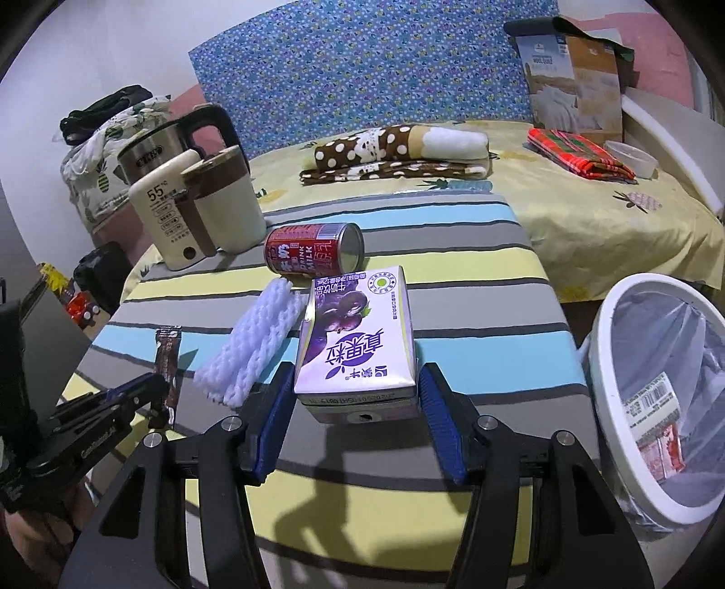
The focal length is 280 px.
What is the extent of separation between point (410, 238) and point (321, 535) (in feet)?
0.892

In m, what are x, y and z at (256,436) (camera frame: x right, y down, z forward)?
(-0.028, 0.039, 0.071)

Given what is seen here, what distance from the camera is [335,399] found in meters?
0.107

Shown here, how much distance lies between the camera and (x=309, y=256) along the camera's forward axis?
0.235 metres

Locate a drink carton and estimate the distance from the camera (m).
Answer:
[357,344], 0.116 m

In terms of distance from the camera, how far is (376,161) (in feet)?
2.169

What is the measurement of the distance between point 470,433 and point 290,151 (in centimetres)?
135.7

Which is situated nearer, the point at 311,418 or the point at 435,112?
the point at 311,418

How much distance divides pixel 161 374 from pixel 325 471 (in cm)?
16.0

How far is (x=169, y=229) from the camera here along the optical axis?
333mm

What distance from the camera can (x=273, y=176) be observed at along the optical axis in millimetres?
913

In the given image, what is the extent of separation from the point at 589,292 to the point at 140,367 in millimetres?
755

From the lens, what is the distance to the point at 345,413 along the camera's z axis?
0.377ft

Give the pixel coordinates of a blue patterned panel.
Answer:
(362,68)

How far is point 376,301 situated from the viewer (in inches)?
5.14

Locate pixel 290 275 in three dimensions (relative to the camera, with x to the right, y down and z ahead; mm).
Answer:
(-66, -26, 283)

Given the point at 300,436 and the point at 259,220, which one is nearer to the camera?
the point at 300,436

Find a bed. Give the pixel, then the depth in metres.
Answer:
[589,226], 0.374 metres

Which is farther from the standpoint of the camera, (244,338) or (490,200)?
(490,200)

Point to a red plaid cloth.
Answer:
(576,151)

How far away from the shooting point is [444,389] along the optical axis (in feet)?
0.297

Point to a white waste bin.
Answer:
(602, 362)

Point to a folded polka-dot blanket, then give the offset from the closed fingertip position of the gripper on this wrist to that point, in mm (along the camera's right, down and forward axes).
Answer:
(399, 153), offset (110, -400, 488)
